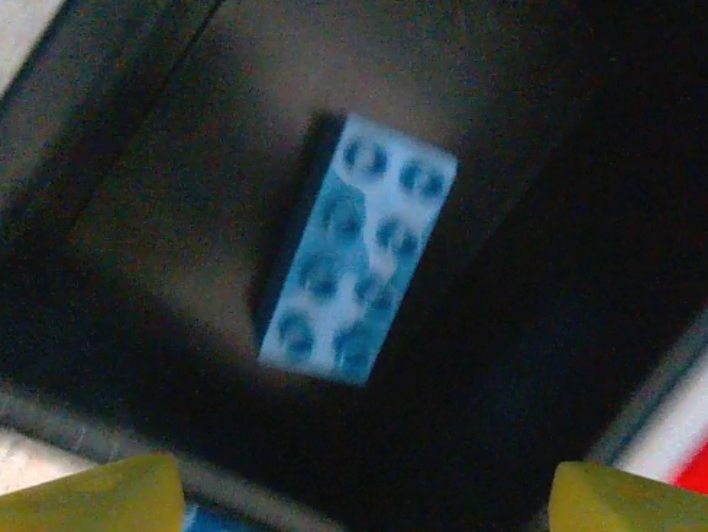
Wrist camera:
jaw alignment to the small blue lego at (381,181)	Right 0.1 inches and up 1.2 inches.
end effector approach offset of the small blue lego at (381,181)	2.7 inches.
